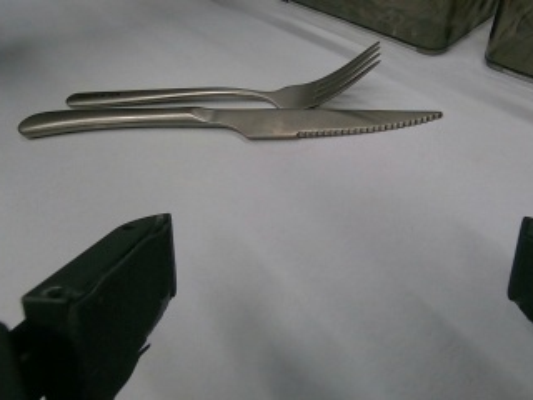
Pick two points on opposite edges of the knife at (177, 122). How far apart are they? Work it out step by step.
True size ≈ 22.3 cm
Edges: (22, 122), (425, 122)
Size in the image = 425 - 22 = 403 px
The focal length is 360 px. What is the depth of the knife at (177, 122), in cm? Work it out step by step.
Distance from the camera = focal length × true size / size in the image = 360 × 22.3 / 403 = 19.9 cm
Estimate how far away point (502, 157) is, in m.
0.156
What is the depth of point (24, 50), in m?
0.280
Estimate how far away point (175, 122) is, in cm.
19.3
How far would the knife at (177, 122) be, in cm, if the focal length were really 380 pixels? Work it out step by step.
Distance from the camera = focal length × true size / size in the image = 380 × 22.3 / 403 = 21.0 cm
